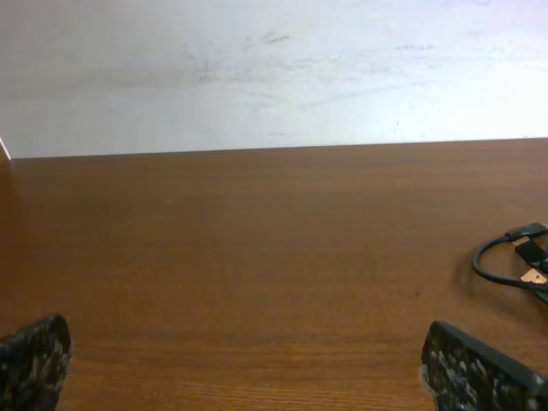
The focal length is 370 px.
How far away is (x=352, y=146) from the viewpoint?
622mm

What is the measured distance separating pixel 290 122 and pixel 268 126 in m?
0.037

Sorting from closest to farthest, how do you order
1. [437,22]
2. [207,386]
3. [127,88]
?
[207,386], [437,22], [127,88]

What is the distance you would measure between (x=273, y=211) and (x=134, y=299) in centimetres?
19.7

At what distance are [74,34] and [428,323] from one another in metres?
0.621

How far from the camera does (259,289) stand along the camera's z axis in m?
0.352

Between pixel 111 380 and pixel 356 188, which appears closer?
pixel 111 380

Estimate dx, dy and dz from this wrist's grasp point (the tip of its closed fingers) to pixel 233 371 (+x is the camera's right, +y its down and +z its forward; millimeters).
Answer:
(-25, 91, 183)

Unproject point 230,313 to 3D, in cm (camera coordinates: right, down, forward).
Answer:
(-4.0, 9.6, 32.8)

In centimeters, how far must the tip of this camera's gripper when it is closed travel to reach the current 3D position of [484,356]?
5.2

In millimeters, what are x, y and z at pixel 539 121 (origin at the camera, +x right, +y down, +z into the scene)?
(407, -129, 587)

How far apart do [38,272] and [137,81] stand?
1.126 feet

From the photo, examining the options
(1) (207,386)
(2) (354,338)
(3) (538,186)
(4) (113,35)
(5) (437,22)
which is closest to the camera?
(1) (207,386)

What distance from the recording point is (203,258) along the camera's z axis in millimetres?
395

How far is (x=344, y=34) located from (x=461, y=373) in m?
0.540

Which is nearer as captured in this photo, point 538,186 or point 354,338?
point 354,338

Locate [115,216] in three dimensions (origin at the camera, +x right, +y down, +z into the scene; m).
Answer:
(-0.211, 0.014, 0.482)

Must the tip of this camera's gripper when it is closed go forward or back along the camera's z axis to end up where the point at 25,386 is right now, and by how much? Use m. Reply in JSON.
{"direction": "back", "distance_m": 0.019}

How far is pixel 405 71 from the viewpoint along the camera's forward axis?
56.0 centimetres

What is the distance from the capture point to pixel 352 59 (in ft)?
1.822

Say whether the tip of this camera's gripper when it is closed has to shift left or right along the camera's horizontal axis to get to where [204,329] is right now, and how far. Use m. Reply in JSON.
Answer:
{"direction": "left", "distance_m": 0.053}

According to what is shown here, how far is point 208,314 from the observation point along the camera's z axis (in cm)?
32.8

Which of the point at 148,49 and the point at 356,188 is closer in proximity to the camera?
the point at 356,188

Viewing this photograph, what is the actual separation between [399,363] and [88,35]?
0.608 meters

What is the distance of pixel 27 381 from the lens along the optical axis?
0.247 feet

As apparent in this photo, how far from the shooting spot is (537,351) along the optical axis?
280 mm

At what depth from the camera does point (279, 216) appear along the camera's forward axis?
1.498 feet
